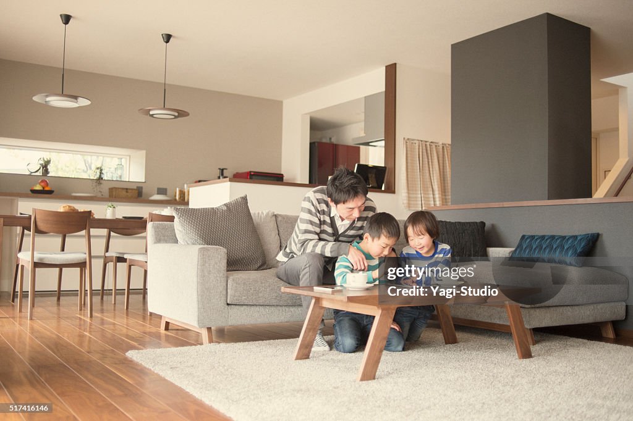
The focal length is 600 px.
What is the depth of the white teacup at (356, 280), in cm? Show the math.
Edges: (346, 279), (367, 279)
True size: about 8.7 cm
Size in pixels = 367 - 346 = 21 px
Depth = focal length * true size / size in pixels = 600 * 8.7 / 21 = 248.6 cm
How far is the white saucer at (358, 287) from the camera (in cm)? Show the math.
Edges: (344, 285), (375, 285)
True size: about 12.7 cm
Size in pixels = 375 - 344 = 31 px
Depth = focal length * true size / size in pixels = 600 * 12.7 / 31 = 245.8 cm
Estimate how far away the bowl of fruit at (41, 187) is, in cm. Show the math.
Edges: (29, 189), (53, 190)
True size: about 26.6 cm
Size in pixels = sqrt((53 - 29)^2 + (190 - 189)^2) = 24 px
Depth = focal length * true size / size in pixels = 600 * 26.6 / 24 = 665.0 cm
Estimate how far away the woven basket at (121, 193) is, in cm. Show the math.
Edges: (108, 192), (139, 193)
True size: about 37.5 cm
Size in pixels = sqrt((139 - 108)^2 + (193 - 192)^2) = 31 px
Depth = focal length * true size / size in pixels = 600 * 37.5 / 31 = 725.8 cm
